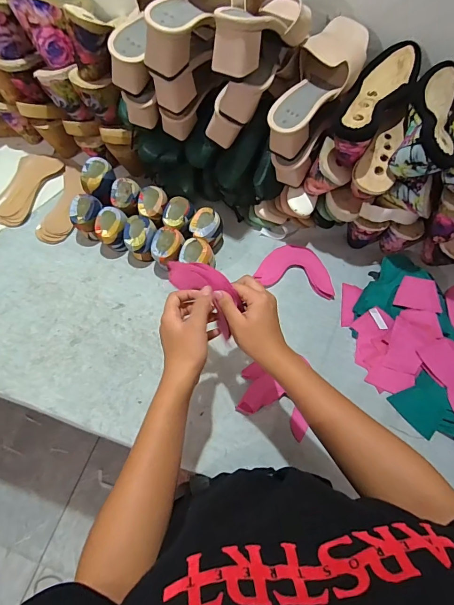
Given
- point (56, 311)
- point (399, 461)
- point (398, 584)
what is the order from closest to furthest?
point (398, 584) → point (399, 461) → point (56, 311)

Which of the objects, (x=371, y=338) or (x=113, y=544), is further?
(x=371, y=338)

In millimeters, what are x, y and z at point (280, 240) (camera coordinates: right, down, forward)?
(101, -116, 688)

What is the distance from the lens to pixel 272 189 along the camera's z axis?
65.0cm

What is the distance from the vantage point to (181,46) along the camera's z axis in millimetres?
449

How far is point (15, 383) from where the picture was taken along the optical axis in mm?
566

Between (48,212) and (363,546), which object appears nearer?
(363,546)

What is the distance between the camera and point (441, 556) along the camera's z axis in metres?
0.195

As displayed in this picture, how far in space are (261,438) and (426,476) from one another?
252 millimetres

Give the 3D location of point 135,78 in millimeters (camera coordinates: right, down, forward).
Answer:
(-128, -315, 513)

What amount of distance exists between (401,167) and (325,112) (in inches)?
5.56

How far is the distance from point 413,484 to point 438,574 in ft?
0.530

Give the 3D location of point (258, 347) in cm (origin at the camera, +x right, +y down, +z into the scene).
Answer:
(3.6, 5.2, 42.3)

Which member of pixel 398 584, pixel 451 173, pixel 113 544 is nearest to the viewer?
pixel 398 584

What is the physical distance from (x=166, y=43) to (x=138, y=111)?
0.452ft

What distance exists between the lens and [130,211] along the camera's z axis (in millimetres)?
646

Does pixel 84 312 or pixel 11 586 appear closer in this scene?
pixel 84 312

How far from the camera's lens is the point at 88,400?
0.564 meters

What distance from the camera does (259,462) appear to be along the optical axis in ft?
1.754

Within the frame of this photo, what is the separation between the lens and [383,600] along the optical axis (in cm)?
18.1

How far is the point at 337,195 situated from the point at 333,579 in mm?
530

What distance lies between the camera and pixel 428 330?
0.592 m

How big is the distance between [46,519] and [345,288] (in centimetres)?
114.0
